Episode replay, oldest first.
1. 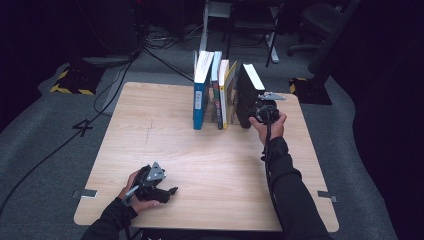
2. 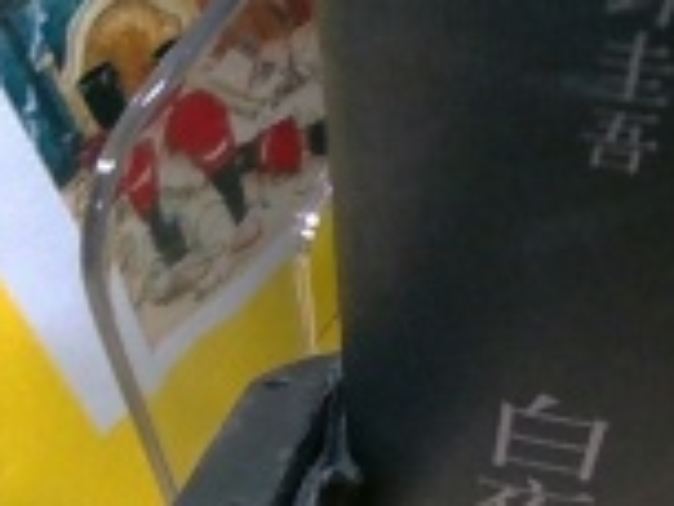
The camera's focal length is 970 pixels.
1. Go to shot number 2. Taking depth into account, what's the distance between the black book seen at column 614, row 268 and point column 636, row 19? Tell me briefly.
I'd say 1.7 cm.
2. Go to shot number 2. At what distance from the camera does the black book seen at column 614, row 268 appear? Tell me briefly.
6.2 cm or so.
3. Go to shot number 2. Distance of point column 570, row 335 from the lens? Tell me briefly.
I'd estimate 6.6 cm.
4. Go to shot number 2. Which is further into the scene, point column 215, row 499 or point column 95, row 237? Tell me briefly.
Point column 95, row 237 is the more distant one.
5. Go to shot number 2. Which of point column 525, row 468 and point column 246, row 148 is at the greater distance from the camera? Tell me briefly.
Point column 246, row 148 is the farther one.
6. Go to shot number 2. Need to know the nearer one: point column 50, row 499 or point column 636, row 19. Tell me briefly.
Point column 636, row 19 is nearer the lens.
